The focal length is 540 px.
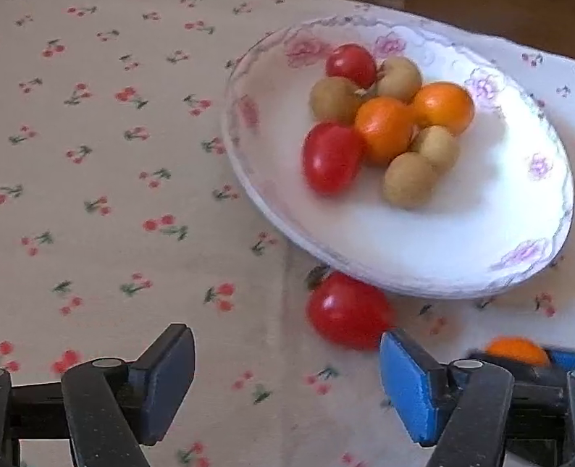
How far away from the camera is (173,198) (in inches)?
9.98

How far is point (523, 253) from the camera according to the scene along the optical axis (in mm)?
243

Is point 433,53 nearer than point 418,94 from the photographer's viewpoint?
No

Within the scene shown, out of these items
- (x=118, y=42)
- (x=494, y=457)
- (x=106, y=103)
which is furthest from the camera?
(x=118, y=42)

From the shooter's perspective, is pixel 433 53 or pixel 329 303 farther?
pixel 433 53

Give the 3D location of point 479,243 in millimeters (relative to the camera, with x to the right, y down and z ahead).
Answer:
(96, 6, 260)

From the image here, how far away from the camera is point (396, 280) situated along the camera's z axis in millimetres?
214

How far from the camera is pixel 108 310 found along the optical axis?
21.6 cm

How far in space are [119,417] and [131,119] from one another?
22.2cm

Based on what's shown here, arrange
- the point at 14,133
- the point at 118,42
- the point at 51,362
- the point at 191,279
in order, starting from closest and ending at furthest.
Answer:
the point at 51,362
the point at 191,279
the point at 14,133
the point at 118,42

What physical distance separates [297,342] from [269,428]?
40 mm

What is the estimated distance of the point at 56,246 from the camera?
0.23m

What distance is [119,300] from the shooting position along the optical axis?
22.0cm

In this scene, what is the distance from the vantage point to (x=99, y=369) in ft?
0.33

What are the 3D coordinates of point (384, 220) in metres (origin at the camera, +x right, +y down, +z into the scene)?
(0.047, -0.006, 0.262)

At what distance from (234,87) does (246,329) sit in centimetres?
11.6

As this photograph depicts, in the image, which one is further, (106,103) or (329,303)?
(106,103)

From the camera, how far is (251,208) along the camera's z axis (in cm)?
25.9

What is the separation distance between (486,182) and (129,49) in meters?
0.22

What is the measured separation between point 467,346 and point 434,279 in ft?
0.12

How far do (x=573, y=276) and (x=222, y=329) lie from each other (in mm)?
190

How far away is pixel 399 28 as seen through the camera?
31.4cm

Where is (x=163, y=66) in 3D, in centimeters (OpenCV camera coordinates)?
(-7.4, -9.9, 30.5)
